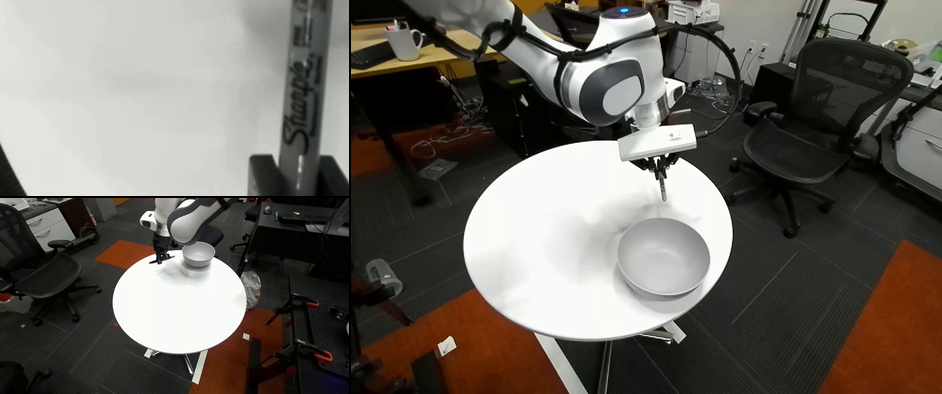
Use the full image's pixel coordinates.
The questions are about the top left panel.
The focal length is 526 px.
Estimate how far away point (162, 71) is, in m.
0.24
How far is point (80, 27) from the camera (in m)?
0.24
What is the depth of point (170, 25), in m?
0.23
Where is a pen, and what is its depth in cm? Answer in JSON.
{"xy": [308, 46], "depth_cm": 14.6}
